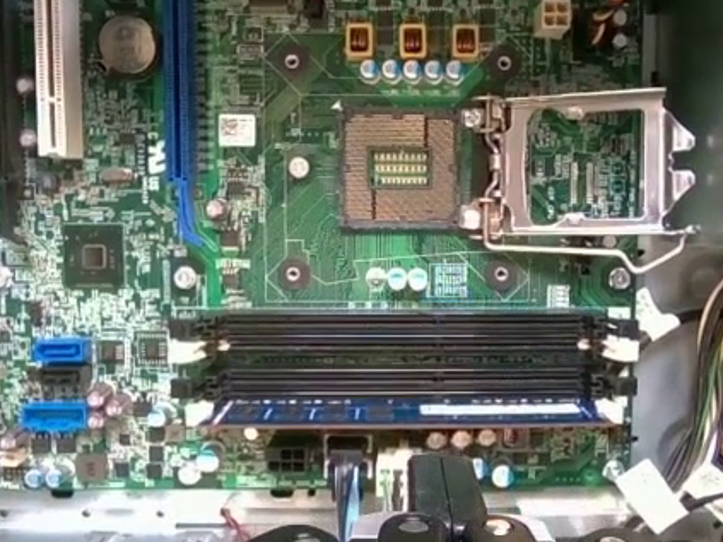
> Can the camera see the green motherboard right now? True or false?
True
